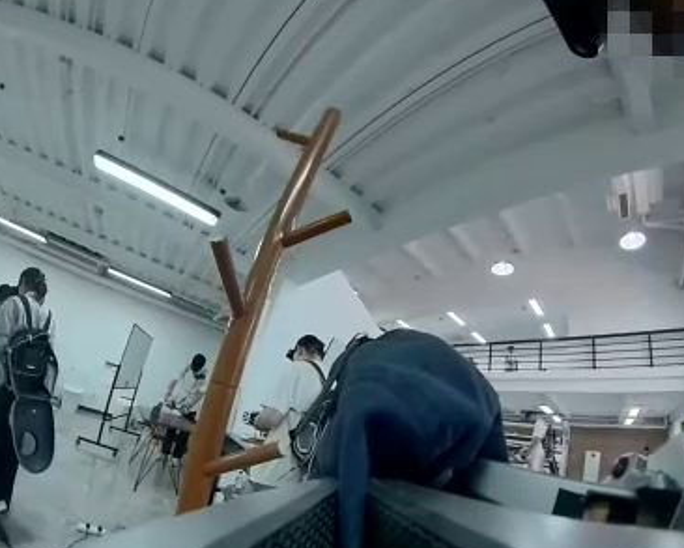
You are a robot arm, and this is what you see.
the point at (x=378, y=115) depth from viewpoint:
1733 mm
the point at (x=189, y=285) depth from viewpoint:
4992 mm
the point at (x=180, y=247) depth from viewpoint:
3899 mm
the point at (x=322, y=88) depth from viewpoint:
1649 mm
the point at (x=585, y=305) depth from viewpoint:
5741 mm
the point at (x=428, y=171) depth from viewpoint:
2003 mm
